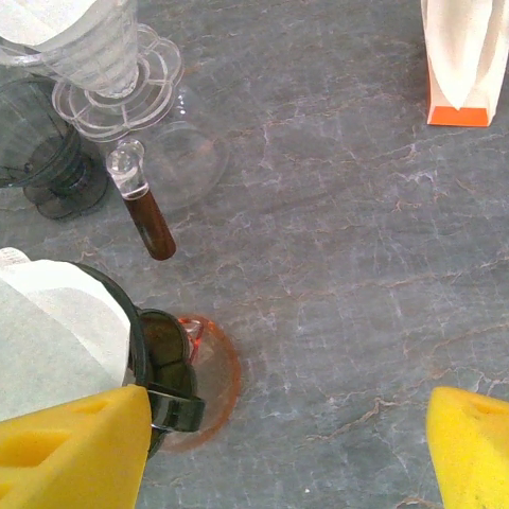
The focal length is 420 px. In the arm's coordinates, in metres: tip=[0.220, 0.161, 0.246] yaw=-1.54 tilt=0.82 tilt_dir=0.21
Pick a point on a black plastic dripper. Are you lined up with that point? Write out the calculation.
Black plastic dripper: at (157, 362)
Spot straight below the gripper: (344, 402)
Gap right in the picture ≈ -0.079 m
Gap up in the picture ≈ 0.018 m
Picture right, in the arm's axes = (cos(yaw), sin(yaw)) = (cos(-1.54), sin(-1.54)) = (0.031, -1.000)
Picture up, in the arm's axes = (-sin(yaw), cos(yaw)) = (1.000, 0.031)
Move = gap right * picture right + gap up * picture up = -0.079 * (0.031, -1.000) + 0.018 * (1.000, 0.031) = (0.016, 0.080) m
Goal = tip + move = (0.220, 0.161) + (0.016, 0.080) = (0.236, 0.241) m
Length of the move = sqrt(0.016^2 + 0.080^2) = 0.082 m
Lined up (within 0.02 m)? 0.082 >= 0.02, so no
